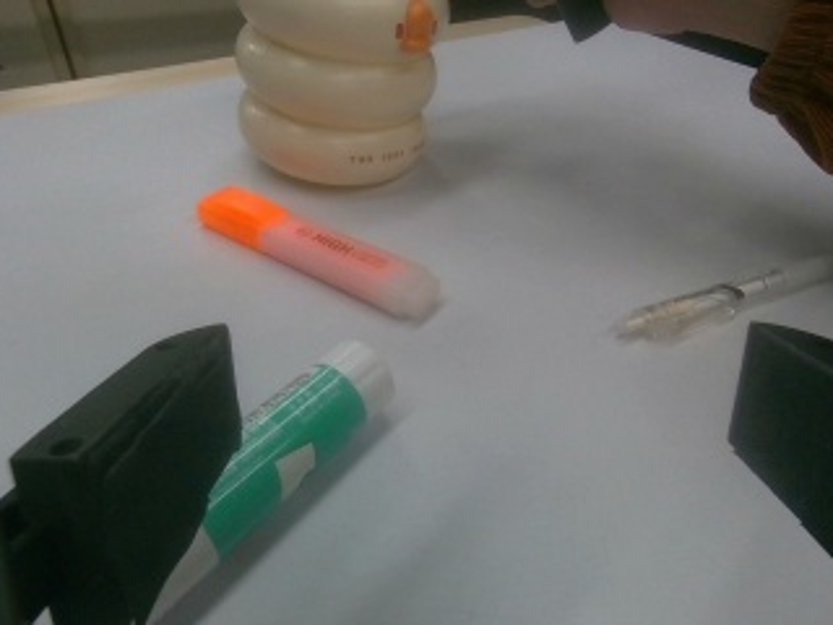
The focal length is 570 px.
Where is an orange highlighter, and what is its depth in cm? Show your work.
Position in the image: (357, 266)
Endpoints: (307, 274), (328, 229)
Size in the image = √((328 − 307)² + (274 − 229)²) = 50 px
Real size ≈ 2.2 cm
Distance from the camera = focal length × real size / size in the image = 570 × 2.2 / 50 = 25.1 cm
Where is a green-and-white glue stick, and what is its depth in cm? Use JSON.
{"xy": [300, 425], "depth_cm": 15.9}
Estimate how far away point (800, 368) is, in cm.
7.7
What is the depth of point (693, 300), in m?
0.245
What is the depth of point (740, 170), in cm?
36.9
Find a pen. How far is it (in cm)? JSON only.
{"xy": [662, 321], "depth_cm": 23.6}
